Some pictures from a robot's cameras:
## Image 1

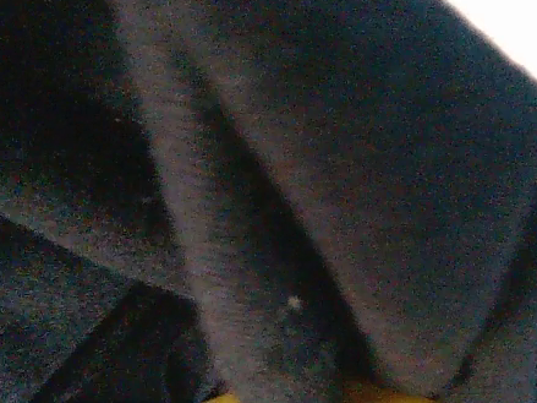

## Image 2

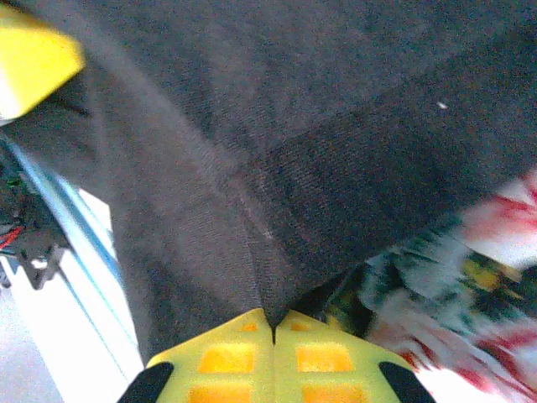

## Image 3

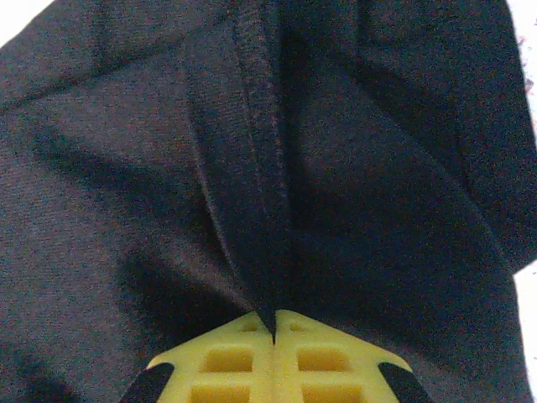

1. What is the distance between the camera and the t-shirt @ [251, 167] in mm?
It's about 83 mm away.
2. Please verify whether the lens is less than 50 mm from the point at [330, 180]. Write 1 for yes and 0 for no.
0
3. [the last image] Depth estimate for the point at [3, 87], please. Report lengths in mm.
The camera is 90 mm from the point at [3, 87].
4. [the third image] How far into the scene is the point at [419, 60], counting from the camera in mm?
Estimated at 93 mm.
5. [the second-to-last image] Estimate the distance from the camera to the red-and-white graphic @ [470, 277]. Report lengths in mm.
Looks like 91 mm.
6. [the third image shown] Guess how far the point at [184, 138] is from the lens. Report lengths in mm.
The depth is 85 mm.
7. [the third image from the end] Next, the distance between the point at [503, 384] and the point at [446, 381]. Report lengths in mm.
~10 mm
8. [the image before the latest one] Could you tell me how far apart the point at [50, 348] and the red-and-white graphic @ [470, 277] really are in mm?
The distance is about 382 mm.
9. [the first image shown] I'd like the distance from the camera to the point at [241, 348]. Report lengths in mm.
About 60 mm from the camera.
